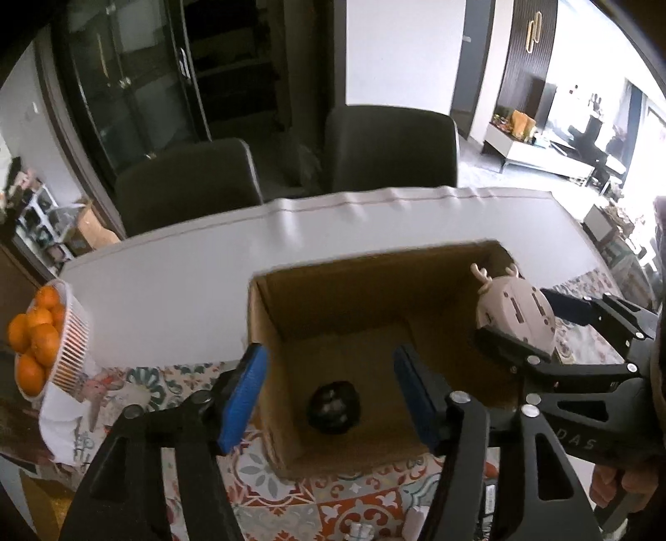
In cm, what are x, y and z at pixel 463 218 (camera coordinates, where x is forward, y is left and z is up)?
(45.3, -26.9, 12.9)

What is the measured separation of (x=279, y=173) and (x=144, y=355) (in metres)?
1.732

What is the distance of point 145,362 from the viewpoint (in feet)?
0.976

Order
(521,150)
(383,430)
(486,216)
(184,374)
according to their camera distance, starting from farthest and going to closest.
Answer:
(521,150) → (486,216) → (184,374) → (383,430)

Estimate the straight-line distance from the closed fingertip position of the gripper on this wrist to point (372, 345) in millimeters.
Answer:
189

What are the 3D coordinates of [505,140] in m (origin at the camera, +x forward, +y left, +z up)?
(1.687, -1.640, 1.334)

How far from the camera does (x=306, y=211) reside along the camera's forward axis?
45.8 centimetres

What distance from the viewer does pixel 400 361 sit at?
106mm

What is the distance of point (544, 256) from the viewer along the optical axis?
0.399 meters

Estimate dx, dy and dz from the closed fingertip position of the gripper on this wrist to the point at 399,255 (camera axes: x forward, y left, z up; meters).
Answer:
(0.073, -0.057, 0.057)

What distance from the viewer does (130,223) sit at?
0.467 meters

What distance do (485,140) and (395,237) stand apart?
258.6 cm

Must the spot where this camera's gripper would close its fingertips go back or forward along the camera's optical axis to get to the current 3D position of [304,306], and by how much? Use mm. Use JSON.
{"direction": "forward", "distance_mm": 107}

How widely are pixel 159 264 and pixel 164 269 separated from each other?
0.076ft

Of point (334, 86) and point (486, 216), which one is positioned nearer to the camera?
point (486, 216)

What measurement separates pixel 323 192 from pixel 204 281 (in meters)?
0.442

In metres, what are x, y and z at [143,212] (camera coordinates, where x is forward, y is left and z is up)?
(0.461, 0.432, 0.165)

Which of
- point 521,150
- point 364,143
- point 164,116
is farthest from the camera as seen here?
point 521,150

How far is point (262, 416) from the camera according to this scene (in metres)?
0.139

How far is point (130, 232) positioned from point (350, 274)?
585mm

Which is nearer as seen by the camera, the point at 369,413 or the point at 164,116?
the point at 369,413

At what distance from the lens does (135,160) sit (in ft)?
3.449

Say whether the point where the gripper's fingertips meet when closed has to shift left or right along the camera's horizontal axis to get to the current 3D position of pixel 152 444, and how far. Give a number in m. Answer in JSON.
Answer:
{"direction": "left", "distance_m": 0.058}

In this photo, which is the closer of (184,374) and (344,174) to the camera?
(184,374)

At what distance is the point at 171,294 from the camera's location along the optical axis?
0.363 metres

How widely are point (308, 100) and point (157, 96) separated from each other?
0.820m

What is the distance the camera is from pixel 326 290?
22.1 centimetres
